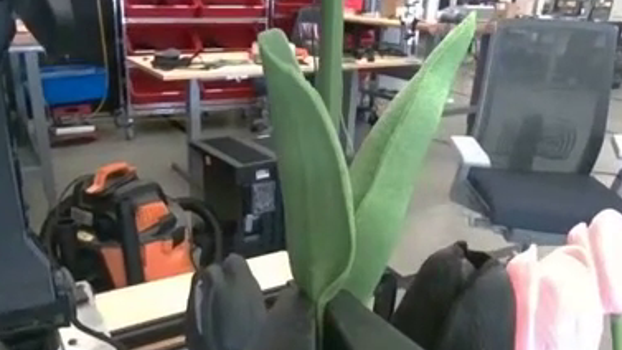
When the spot at pixel (x=155, y=246) and the spot at pixel (x=327, y=241) are compared by distance to the camera, the closer is the spot at pixel (x=327, y=241).
When the spot at pixel (x=236, y=114) and the spot at pixel (x=548, y=339) are compared by distance to the camera, the closer is the spot at pixel (x=548, y=339).
When the leaves at (x=311, y=164) and the spot at pixel (x=360, y=43) are compared by distance to the camera, the closer is the leaves at (x=311, y=164).
